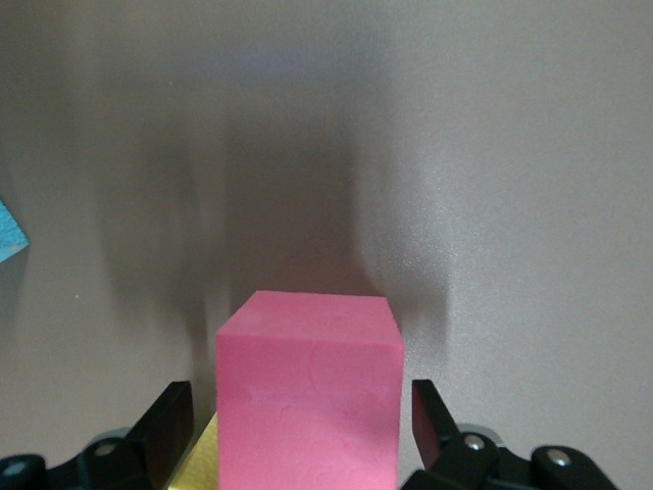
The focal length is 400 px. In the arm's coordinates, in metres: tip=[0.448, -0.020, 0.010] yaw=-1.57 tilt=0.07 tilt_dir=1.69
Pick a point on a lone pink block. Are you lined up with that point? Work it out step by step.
Lone pink block: at (306, 398)
Where the gripper would land: (302, 390)
Offset right in the image ≈ 0.006 m
Offset up in the image ≈ 0.017 m, after correcting for the viewing angle (in raw pixels, the point is below the landing spot)
Image right, in the arm's axes = (cos(yaw), sin(yaw)) = (cos(-1.57), sin(-1.57)) = (0.001, -1.000)
Image up, in the arm's axes = (-sin(yaw), cos(yaw)) = (1.000, 0.001)
Move = offset right × image right + offset up × image up = 0.006 × (0.001, -1.000) + 0.017 × (1.000, 0.001) = (0.017, -0.006) m
Goal = tip + move = (0.448, -0.020) + (0.017, -0.006) = (0.465, -0.026) m
Length of the move = √(0.017² + (-0.006)²) = 0.018 m
Lined up (within 0.02 m)? 0.018 < 0.02, so yes
